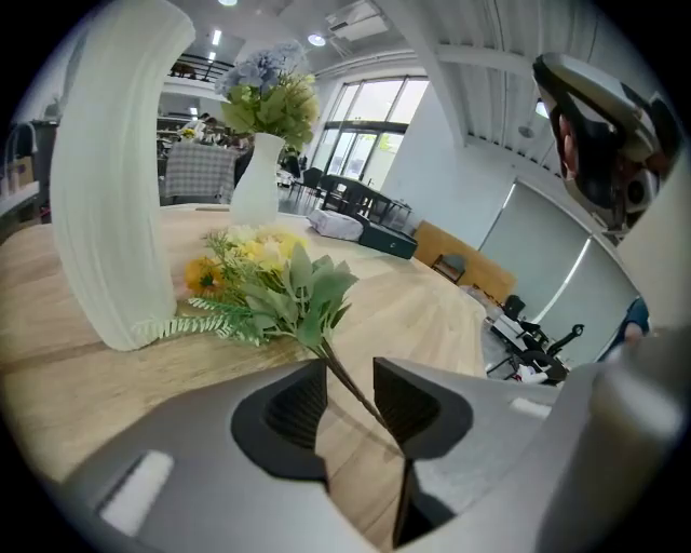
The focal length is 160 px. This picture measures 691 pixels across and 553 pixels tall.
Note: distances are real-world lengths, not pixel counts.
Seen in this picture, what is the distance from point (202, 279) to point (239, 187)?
21.3 cm

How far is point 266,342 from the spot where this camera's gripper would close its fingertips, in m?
0.09

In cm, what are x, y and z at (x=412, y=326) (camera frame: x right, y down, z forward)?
(11.2, 8.3, 26.1)

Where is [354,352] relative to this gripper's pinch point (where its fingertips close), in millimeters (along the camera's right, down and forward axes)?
(0, 32, 66)

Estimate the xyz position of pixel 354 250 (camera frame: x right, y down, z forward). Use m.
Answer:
(0.022, -0.085, 0.485)

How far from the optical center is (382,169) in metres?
3.53

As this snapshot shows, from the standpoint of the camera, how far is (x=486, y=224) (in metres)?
2.30

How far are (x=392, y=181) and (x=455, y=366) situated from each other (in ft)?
12.75

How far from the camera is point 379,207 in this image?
281.9cm

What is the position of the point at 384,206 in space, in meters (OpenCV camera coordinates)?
(0.668, -1.276, 2.732)

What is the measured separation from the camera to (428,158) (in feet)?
8.75

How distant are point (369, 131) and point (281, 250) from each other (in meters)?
5.22

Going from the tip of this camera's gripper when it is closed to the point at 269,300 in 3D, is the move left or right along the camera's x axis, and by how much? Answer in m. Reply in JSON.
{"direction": "left", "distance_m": 0.076}

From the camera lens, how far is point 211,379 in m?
0.09

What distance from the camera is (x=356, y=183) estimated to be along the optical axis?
6.953 feet

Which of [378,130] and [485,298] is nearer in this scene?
[485,298]

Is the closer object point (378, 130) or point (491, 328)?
point (491, 328)

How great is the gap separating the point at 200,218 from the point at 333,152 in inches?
218.65

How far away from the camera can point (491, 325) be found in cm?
221.6

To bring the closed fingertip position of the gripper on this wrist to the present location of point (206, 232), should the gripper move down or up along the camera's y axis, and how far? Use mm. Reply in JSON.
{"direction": "up", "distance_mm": 142}

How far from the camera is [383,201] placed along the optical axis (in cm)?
260.5

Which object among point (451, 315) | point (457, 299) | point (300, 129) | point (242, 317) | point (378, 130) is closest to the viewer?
point (242, 317)

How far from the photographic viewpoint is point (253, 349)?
0.424 feet

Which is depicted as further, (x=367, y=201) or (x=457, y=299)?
(x=367, y=201)

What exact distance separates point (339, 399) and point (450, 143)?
159.73 inches

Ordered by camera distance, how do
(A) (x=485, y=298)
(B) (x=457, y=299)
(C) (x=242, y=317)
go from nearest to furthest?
1. (C) (x=242, y=317)
2. (B) (x=457, y=299)
3. (A) (x=485, y=298)

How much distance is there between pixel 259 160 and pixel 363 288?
1.021ft
